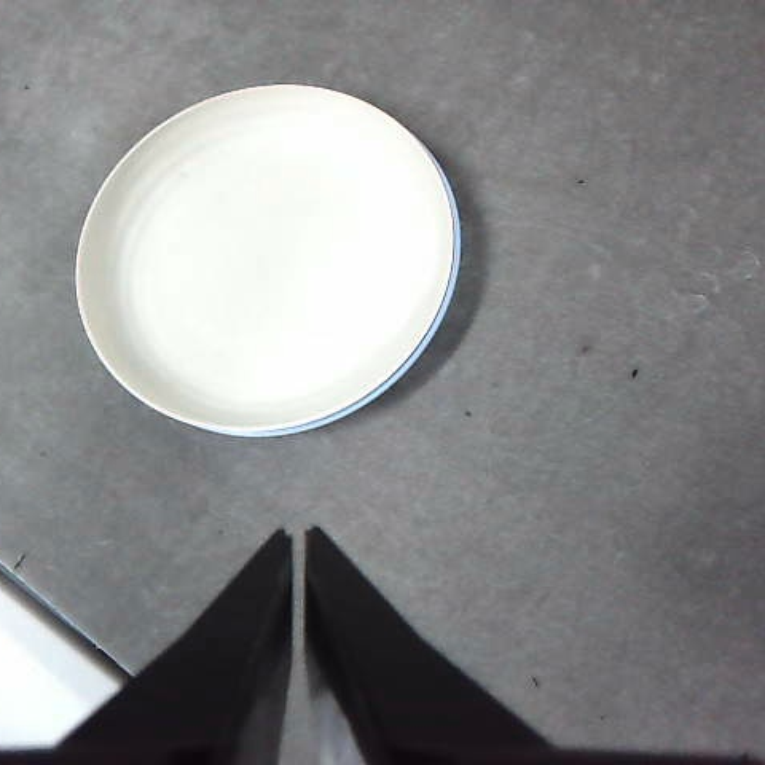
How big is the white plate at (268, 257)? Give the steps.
Actual size ≈ 21.2 cm
Edges: (77, 260), (459, 260)
Size in the image = 459 − 77 = 382 px
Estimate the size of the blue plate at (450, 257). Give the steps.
Actual size ≈ 21.2 cm
Edges: (77, 261), (459, 261)
Size in the image = 459 − 77 = 382 px
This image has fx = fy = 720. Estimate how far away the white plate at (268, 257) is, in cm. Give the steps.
Depth = focal length × actual size / size in the image = 720 × 21.2 / 382 = 40.0 cm
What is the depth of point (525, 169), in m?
0.390
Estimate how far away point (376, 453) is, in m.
0.362
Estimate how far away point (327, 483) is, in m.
0.365
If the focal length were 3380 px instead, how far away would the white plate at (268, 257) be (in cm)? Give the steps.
Depth = focal length × actual size / size in the image = 3380 × 21.2 / 382 = 187.6 cm
